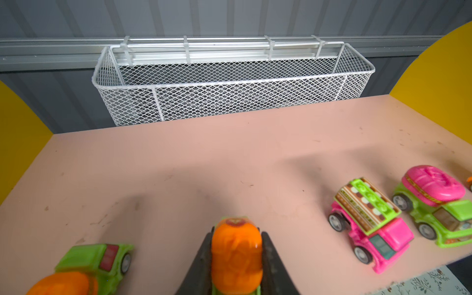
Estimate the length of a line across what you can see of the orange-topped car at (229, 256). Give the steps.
Physical size ~ 2.4 cm
Endpoints: (211, 256), (262, 256)
Size in pixels = 262 - 211 = 51 px
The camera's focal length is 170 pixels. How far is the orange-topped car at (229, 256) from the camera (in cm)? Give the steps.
Depth = focal length * physical size / size in pixels = 170 * 2.4 / 51 = 8.0 cm
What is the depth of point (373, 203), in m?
0.11
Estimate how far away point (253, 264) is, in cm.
7.5
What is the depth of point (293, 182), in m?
0.16
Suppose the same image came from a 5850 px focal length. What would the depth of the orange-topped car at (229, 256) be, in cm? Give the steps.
Depth = focal length * physical size / size in pixels = 5850 * 2.4 / 51 = 275.3 cm
